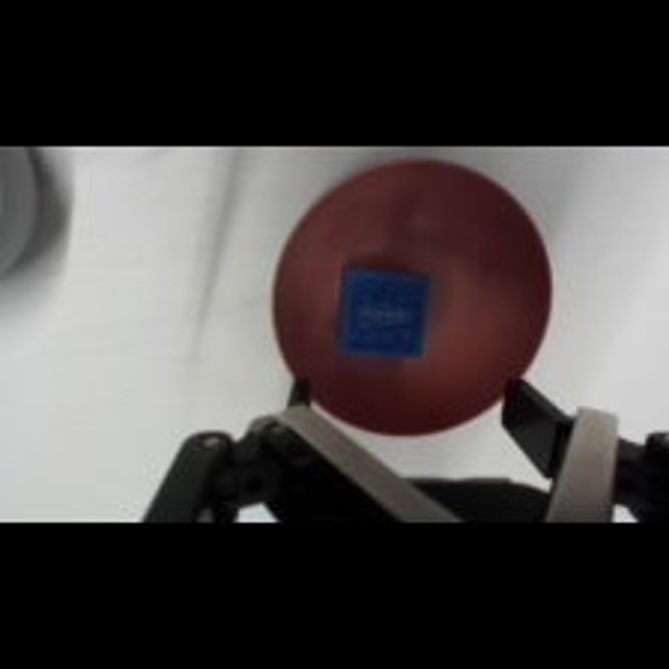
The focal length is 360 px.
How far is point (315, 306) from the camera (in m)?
0.271
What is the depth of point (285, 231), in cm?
27.2
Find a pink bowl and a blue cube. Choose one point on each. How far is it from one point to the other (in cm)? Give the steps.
Pink bowl: at (494, 240), depth ≈ 24.3 cm
Blue cube: at (383, 312), depth ≈ 25.4 cm
Offset across the image ≈ 8.7 cm
Depth offset = 25.4 - 24.3 = 1.1 cm
Distance = √(offset across the image² + depth offset²) = √(8.7² + 1.1²) = 8.8 cm
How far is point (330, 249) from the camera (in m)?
0.263
